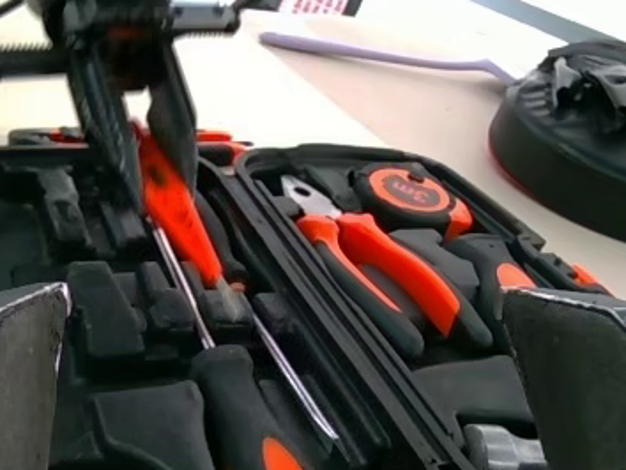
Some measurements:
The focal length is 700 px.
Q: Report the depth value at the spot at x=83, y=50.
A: 27.8 cm
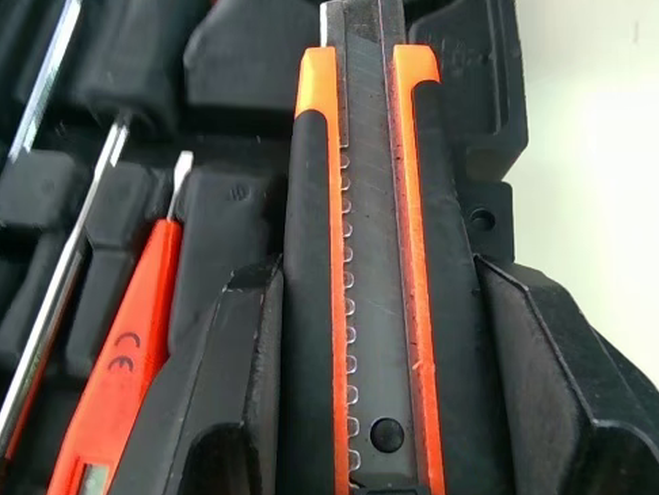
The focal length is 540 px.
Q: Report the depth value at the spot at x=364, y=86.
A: 10.4 cm
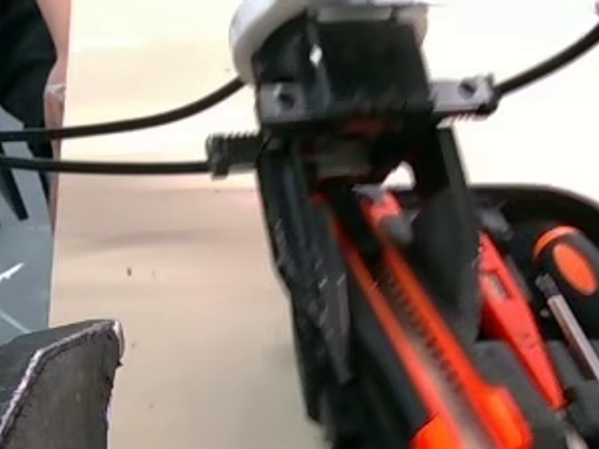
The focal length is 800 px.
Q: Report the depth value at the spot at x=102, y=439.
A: 9.5 cm
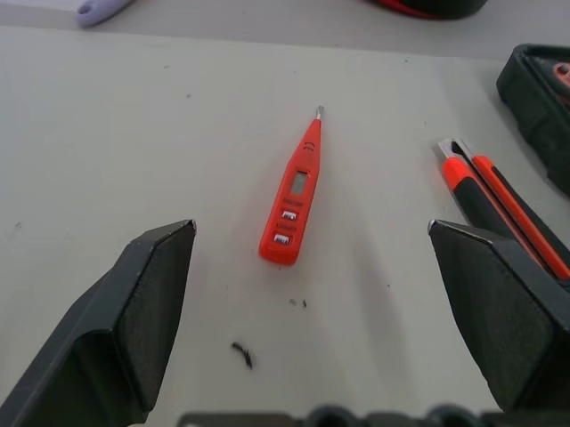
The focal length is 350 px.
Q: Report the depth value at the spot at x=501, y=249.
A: 7.2 cm
